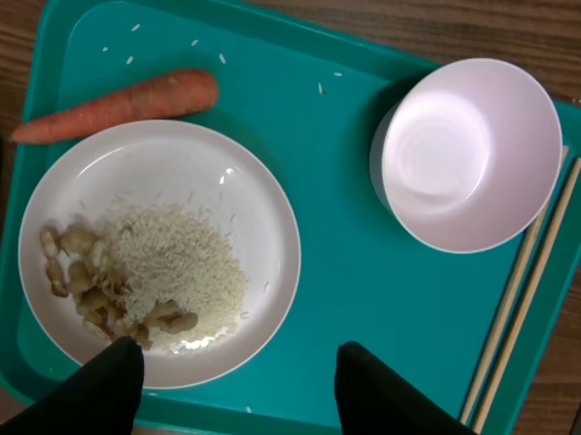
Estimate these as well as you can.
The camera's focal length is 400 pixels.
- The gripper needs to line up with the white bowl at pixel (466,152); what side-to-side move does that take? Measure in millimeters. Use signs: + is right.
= 165
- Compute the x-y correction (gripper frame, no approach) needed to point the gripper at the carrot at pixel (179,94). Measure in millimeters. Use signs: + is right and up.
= (-36, 35)
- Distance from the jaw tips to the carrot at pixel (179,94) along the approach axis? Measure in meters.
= 0.175
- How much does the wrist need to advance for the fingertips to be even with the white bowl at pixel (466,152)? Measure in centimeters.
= 20.7
